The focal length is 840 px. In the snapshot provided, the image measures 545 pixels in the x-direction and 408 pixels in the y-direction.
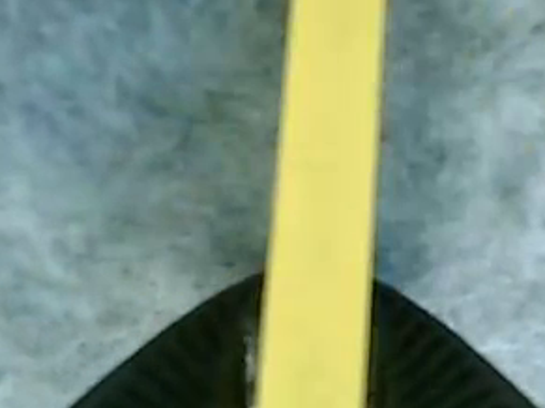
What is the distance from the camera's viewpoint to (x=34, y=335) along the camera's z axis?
0.433 feet

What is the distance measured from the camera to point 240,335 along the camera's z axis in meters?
0.109

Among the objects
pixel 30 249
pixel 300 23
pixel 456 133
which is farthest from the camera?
pixel 30 249

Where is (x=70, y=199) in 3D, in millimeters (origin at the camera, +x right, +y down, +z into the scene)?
(-27, -1, 118)

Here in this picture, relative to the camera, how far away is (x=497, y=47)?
0.316ft

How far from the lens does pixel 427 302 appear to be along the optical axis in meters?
0.118

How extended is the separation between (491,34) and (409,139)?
0.056 ft

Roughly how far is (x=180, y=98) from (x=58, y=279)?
3.6cm

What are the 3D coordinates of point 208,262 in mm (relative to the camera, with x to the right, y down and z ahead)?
(-9, 8, 120)

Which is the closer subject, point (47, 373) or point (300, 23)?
point (300, 23)

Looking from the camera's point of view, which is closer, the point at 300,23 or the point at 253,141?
the point at 300,23

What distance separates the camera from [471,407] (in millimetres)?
95

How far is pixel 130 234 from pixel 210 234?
0.011 metres

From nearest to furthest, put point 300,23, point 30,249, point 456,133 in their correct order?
point 300,23
point 456,133
point 30,249

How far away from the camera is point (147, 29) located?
0.102 m

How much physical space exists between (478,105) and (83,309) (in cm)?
6.5

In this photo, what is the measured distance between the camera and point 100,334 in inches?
5.12

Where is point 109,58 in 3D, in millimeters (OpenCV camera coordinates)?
(-20, -18, 105)

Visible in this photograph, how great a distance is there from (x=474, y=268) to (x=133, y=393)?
47 millimetres

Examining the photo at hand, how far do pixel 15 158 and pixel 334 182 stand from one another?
0.051 meters

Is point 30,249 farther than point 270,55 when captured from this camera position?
Yes

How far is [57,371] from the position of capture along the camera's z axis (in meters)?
0.135

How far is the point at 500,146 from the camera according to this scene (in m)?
0.103
